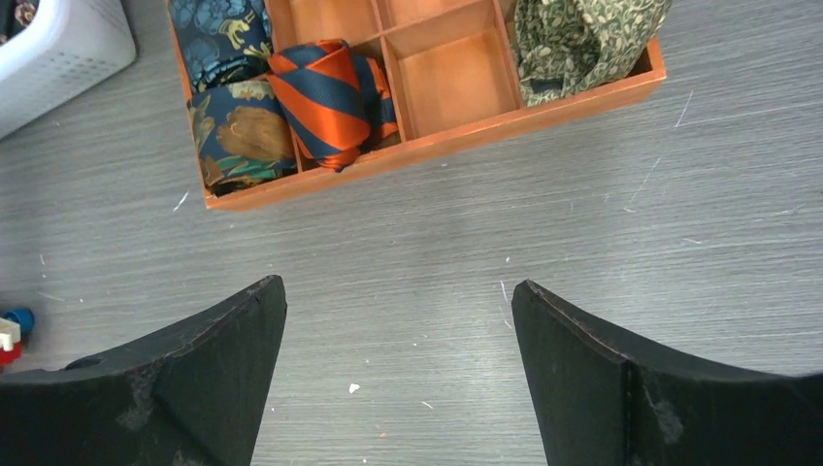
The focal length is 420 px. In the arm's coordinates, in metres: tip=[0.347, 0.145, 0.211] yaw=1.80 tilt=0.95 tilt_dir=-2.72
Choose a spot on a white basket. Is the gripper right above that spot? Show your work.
White basket: at (73, 48)
Where the gripper would land: (463, 272)
Error right in the image ≈ -0.306 m
Error up in the image ≈ 0.182 m
Image right, in the arm's axes = (cos(yaw), sin(yaw)) = (cos(1.80), sin(1.80)) = (-0.227, 0.974)
Image up, in the arm's axes = (-sin(yaw), cos(yaw)) = (-0.974, -0.227)
Move = error right × image right + error up × image up = -0.306 × (-0.227, 0.974) + 0.182 × (-0.974, -0.227) = (-0.108, -0.339) m
New position = tip + move = (0.347, 0.145) + (-0.108, -0.339) = (0.239, -0.194) m
Distance to move = √((-0.108)² + (-0.339)²) = 0.356 m
Lined up (within 0.02 m)? 0.356 ≥ 0.02, so no
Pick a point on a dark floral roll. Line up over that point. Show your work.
Dark floral roll: at (221, 26)
Where the gripper would land: (463, 272)
Error right in the image ≈ -0.164 m
Error up in the image ≈ 0.180 m
Image right, in the arm's axes = (cos(yaw), sin(yaw)) = (cos(1.80), sin(1.80)) = (-0.227, 0.974)
Image up, in the arm's axes = (-sin(yaw), cos(yaw)) = (-0.974, -0.227)
Move = error right × image right + error up × image up = -0.164 × (-0.227, 0.974) + 0.180 × (-0.974, -0.227) = (-0.138, -0.201) m
New position = tip + move = (0.347, 0.145) + (-0.138, -0.201) = (0.209, -0.056) m
Distance to move = √((-0.138)² + (-0.201)²) = 0.244 m
Lined up to begin with (within 0.02 m)? 0.244 ≥ 0.02, so no
